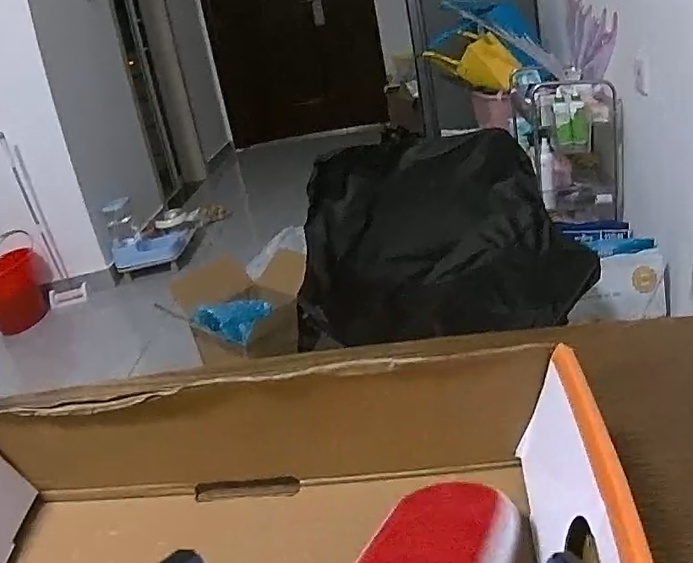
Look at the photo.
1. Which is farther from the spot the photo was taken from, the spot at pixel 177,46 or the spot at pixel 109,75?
spot at pixel 177,46
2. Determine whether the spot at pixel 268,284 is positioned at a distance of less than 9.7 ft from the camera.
yes
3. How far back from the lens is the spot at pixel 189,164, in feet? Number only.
12.1
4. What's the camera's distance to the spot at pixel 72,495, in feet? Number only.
1.1
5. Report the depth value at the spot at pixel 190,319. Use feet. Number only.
5.5
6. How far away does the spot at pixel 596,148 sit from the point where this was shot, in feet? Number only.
5.6
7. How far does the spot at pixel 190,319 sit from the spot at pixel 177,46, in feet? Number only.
8.7
